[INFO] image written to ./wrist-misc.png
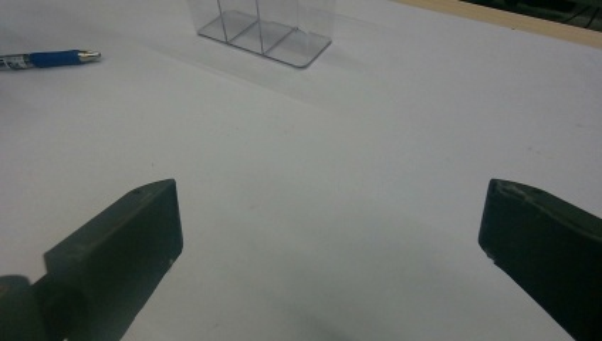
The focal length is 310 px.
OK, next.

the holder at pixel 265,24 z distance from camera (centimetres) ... 25.1
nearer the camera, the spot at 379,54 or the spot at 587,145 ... spot at 587,145
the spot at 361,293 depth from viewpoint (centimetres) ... 15.2
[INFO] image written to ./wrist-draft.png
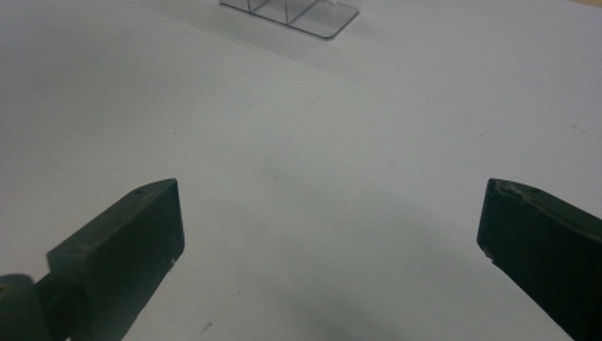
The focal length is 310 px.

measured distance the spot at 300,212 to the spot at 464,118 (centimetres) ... 12.8
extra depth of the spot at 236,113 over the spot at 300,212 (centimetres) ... 4.5
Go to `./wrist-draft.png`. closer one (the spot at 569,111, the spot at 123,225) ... spot at 123,225
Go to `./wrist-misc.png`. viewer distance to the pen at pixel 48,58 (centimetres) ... 26.5
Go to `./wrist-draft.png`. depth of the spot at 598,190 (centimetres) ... 16.9
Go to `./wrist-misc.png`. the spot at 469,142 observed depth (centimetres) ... 21.5
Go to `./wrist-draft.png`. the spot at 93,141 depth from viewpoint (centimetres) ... 19.8
